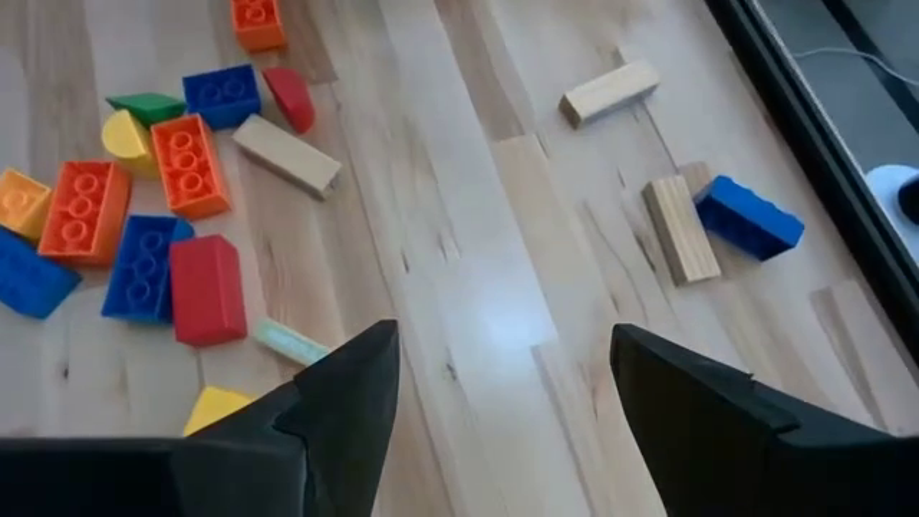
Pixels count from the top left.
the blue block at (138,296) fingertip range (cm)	27
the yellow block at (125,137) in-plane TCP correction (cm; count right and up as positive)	-23, 3
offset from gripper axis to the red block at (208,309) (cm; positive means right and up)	-16, -6
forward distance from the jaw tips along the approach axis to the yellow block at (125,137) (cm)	21
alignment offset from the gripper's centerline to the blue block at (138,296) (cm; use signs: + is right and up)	-21, -6
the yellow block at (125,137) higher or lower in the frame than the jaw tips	higher
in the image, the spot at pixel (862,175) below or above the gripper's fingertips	above
